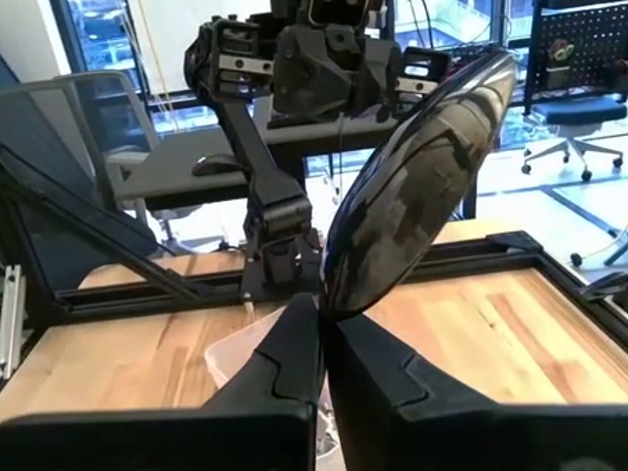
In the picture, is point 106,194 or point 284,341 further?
point 106,194

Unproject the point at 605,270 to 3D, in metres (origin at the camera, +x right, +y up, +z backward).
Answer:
(1.348, -0.165, -2.156)

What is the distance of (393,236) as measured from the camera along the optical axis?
8.3 centimetres

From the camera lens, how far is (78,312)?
65.1cm

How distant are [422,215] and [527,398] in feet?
1.48

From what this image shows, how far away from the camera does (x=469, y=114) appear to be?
79 millimetres

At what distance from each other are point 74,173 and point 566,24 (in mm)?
2229

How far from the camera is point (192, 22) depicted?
2.83 m

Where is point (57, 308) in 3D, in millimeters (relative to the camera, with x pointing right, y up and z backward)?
(-382, -108, -641)

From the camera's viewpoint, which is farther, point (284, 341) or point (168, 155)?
point (168, 155)

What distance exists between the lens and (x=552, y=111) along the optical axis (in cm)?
319.7

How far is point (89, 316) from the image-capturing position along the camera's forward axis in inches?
25.53

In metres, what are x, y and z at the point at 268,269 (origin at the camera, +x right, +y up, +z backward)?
(-0.067, -0.049, -0.645)

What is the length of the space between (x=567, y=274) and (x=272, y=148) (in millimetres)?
605

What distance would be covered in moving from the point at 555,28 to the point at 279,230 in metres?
1.91

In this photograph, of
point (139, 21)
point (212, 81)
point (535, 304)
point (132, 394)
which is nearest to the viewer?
point (212, 81)

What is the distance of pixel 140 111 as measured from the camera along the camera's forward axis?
1.96 m

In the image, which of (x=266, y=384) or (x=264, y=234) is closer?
(x=266, y=384)

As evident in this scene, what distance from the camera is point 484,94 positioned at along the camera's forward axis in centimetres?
8.1

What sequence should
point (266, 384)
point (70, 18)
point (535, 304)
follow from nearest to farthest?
point (266, 384)
point (535, 304)
point (70, 18)

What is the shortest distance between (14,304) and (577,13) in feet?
7.45

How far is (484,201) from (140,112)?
219.8 cm

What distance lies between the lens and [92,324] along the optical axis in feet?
2.11
